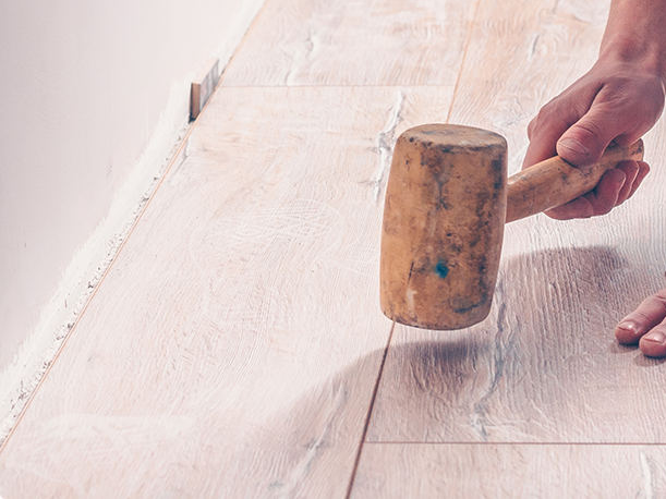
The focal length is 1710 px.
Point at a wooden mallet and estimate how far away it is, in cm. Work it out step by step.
Pixel: (462, 218)
Opposite edges: (382, 296), (641, 142)
Size in the image = sqrt((641 - 382)^2 + (296 - 142)^2) = 301 px
Physical size ≈ 21.3 cm
Depth = focal length * physical size / size in the image = 1710 * 21.3 / 301 = 121.0 cm
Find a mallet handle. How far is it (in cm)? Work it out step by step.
Pixel: (560, 181)
Opposite edges: (507, 203), (642, 147)
Size in the image = sqrt((642 - 507)^2 + (203 - 147)^2) = 146 px
Physical size ≈ 11.0 cm
Depth = focal length * physical size / size in the image = 1710 * 11.0 / 146 = 128.8 cm
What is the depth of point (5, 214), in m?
1.248
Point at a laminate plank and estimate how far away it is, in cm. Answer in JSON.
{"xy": [559, 266], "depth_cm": 138.0}
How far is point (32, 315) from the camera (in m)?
1.280
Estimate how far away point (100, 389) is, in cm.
124.2
